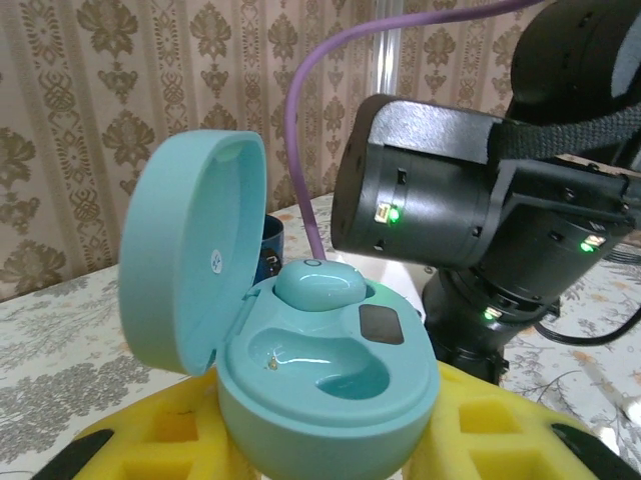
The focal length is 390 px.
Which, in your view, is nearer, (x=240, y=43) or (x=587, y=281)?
(x=587, y=281)

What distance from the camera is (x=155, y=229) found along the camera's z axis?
48 millimetres

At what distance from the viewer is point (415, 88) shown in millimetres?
843

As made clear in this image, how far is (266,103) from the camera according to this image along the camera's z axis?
2.189ft

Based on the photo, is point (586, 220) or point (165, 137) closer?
point (586, 220)

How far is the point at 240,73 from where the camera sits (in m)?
0.611

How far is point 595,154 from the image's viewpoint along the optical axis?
0.146 meters

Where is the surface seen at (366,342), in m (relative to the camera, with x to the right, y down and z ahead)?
(0.008, 0.019, 0.071)

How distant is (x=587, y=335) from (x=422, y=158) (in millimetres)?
372

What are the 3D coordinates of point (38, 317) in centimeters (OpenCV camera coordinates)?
(-30.5, 8.2, 41.3)

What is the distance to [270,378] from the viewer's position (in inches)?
2.33

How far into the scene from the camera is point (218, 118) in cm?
60.3

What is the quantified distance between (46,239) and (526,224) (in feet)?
1.705

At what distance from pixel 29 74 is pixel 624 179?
531 mm

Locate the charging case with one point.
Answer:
[330,385]

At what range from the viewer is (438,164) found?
0.505 feet

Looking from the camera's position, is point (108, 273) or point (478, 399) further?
point (108, 273)

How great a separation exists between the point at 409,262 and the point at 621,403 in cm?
29.1
